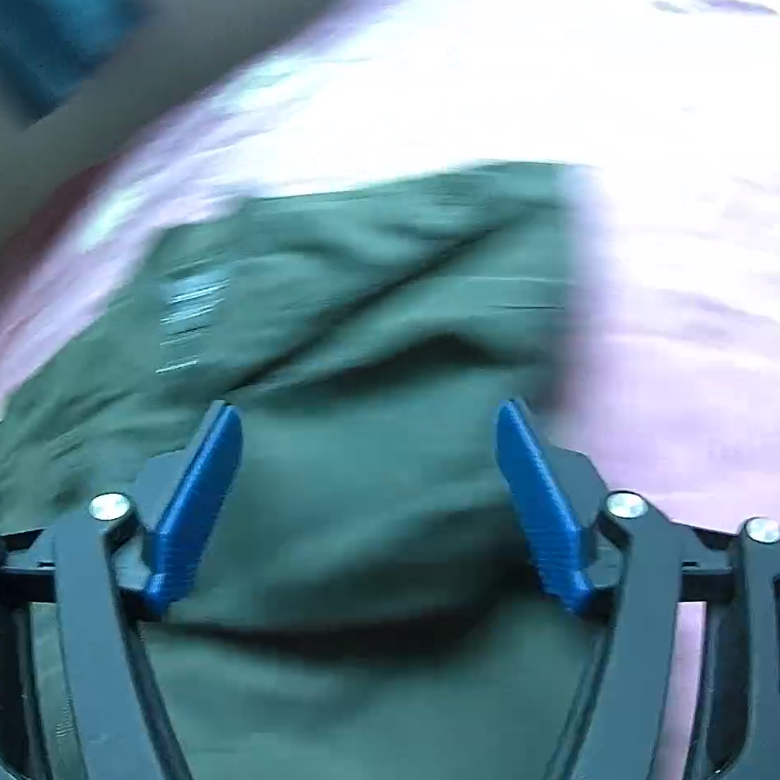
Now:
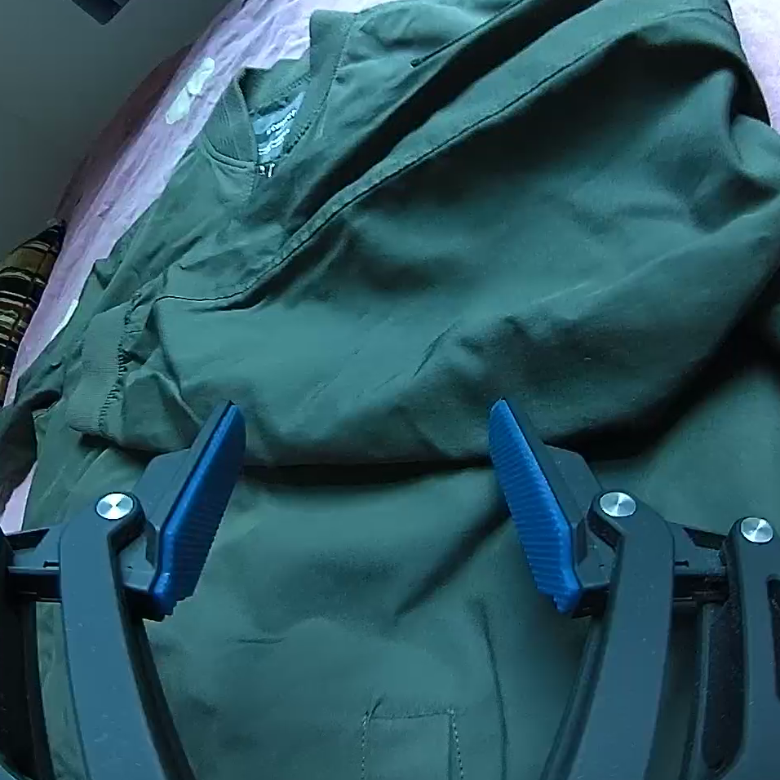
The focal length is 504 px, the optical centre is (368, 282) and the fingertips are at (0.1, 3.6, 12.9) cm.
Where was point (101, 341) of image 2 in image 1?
[27, 473]
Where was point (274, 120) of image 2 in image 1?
[185, 288]
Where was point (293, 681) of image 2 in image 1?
[256, 778]
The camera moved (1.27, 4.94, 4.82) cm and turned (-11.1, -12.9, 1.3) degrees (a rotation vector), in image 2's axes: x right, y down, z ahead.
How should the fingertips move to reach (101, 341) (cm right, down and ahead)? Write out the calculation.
Match in image 1: (27, 473)
Lens distortion: too large to triangulate
Depth ≈ 31.6 cm
Right of the camera ≈ -18.7 cm
Down from the camera ≈ 4.1 cm
Offset = (right, down, depth) - fingertips = (-18.7, 4.1, 31.6) - (0.1, 3.6, 12.9) = (-18.8, 0.5, 18.7) cm
Between the fingers? no
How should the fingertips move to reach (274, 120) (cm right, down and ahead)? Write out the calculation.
Match in image 1: (185, 288)
Lens distortion: too large to triangulate
Depth ≈ 34.0 cm
Right of the camera ≈ -6.7 cm
Down from the camera ≈ -11.5 cm
Offset = (right, down, depth) - fingertips = (-6.7, -11.5, 34.0) - (0.1, 3.6, 12.9) = (-6.8, -15.1, 21.1) cm
Between the fingers? no
